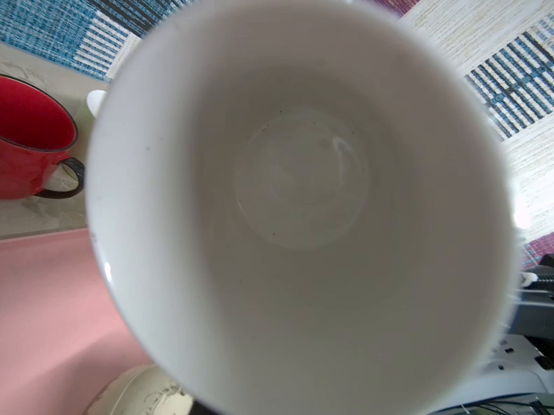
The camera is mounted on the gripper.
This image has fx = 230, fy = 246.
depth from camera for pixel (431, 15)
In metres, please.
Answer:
0.603 metres
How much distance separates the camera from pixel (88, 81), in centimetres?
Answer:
40.5 centimetres
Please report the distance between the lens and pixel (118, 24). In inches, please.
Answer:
16.3 inches
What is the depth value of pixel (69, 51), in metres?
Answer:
0.389 metres
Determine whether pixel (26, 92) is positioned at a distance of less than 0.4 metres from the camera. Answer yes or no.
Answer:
yes
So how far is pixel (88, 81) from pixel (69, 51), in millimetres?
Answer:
61 millimetres
